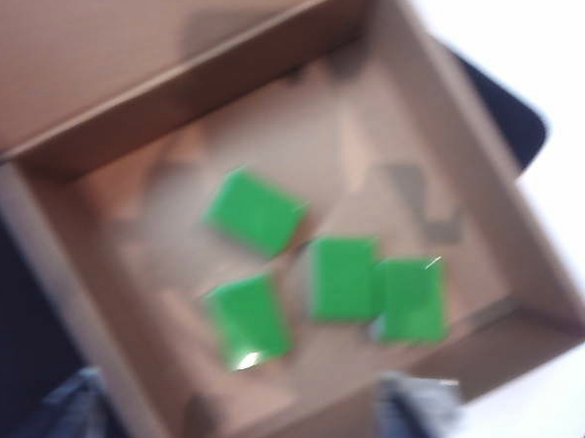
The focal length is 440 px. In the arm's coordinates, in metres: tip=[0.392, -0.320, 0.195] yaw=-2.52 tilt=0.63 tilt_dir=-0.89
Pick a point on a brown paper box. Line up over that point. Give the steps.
Brown paper box: at (45, 235)
Going straight down, the gripper lands at: (269, 321)
Offset right in the picture ≈ -0.096 m
Offset up in the picture ≈ 0.038 m
Picture right, in the arm's axes = (cos(yaw), sin(yaw)) = (cos(-2.52), sin(-2.52)) = (-0.813, -0.582)
Picture up, in the arm's axes = (-sin(yaw), cos(yaw)) = (0.582, -0.813)
Move = offset right * picture right + offset up * picture up = -0.096 * (-0.813, -0.582) + 0.038 * (0.582, -0.813) = (0.100, 0.025) m
Goal = tip + move = (0.392, -0.320) + (0.100, 0.025) = (0.492, -0.295) m
Distance to move = sqrt(0.100^2 + 0.025^2) = 0.103 m
Lined up before the move (within 0.02 m)? 0.103 >= 0.02, so no
